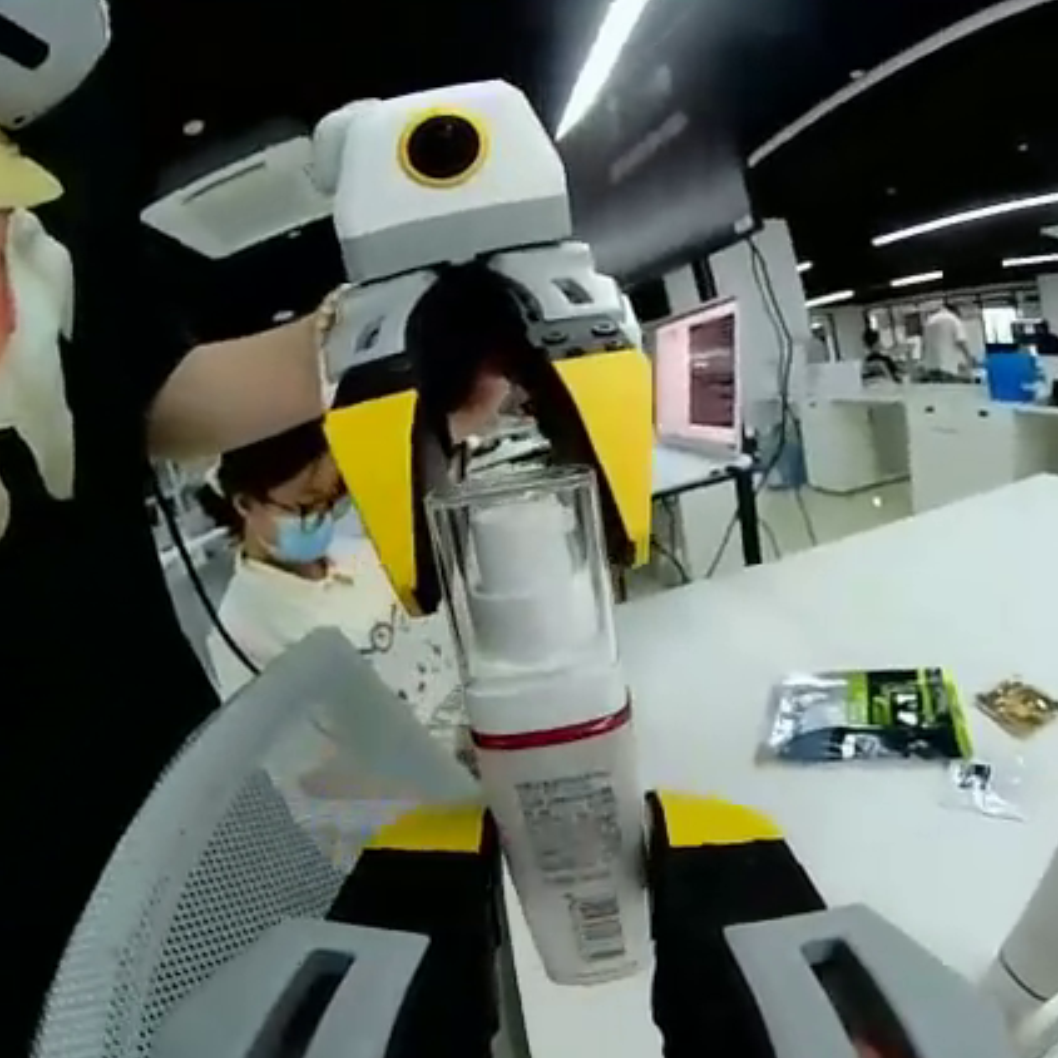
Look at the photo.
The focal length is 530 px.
Q1. In the real world, how wide is the small bottle at (517, 540)?
A1. About 1.0 inches

Q2. What's the range from the camera to the small bottle at (517, 540)?
A2. About 3.0 inches

